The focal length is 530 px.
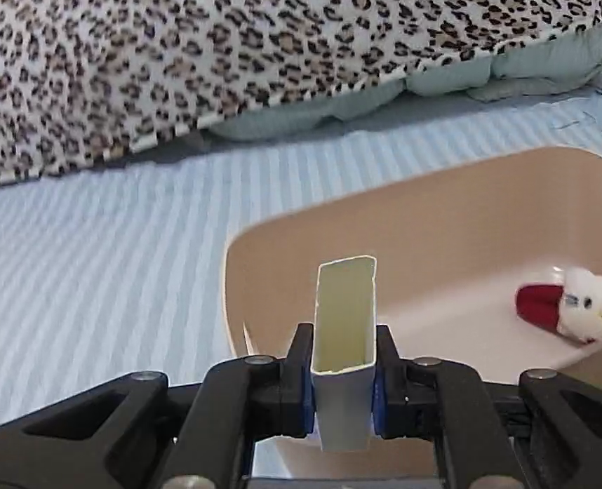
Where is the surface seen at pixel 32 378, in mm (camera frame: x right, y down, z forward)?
(-232, 117, 399)

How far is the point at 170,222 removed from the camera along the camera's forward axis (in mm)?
594

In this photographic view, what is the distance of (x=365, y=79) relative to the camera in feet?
2.29

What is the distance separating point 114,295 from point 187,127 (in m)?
0.31

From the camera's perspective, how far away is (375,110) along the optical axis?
797 millimetres

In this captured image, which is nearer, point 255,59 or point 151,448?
point 151,448

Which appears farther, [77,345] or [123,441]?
[77,345]

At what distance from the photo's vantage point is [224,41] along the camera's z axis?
65.5 cm

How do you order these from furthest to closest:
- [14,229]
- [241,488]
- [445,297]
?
[14,229], [445,297], [241,488]

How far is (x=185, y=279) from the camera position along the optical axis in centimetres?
49.8

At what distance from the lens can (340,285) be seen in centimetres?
12.6

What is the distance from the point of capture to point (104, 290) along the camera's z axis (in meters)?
0.49

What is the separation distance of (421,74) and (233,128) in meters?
0.29

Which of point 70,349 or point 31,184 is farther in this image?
point 31,184

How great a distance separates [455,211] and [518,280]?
92 millimetres

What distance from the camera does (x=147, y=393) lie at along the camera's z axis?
9.0 cm

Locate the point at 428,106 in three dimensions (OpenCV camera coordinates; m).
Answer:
(0.197, -0.214, 0.779)

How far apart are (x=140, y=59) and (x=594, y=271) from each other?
0.60 m

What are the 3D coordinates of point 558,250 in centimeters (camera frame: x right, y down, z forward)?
(22.3, 0.8, 41.9)

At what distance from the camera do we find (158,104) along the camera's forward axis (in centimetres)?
69.1

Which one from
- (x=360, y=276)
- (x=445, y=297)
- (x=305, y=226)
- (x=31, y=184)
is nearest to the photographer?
(x=360, y=276)

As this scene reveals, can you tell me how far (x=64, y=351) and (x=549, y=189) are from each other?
1.441 ft

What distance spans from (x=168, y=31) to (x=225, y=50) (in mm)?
83
